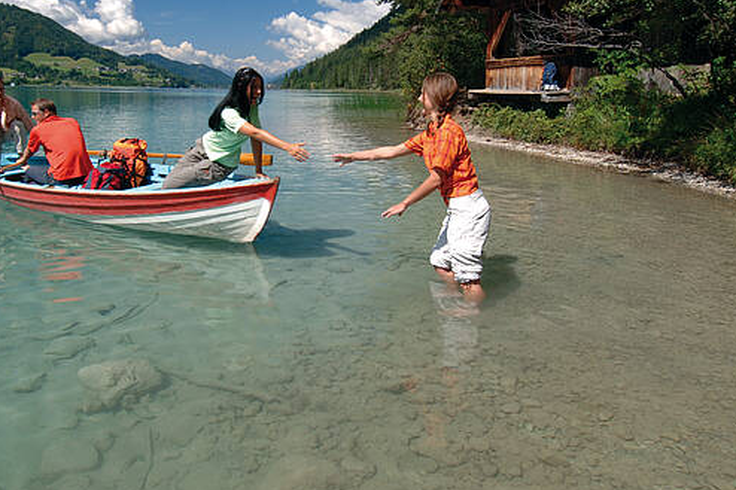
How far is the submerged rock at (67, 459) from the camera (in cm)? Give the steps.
Endpoints: (40, 460), (100, 453)
Physical size ≈ 37.2 cm
Apparent size = √((100 − 40)² + (460 − 453)²) = 60 px
Focal length ≈ 540 px
Distance = focal length × physical size ÷ apparent size = 540 × 37.2 ÷ 60 = 334.8 cm
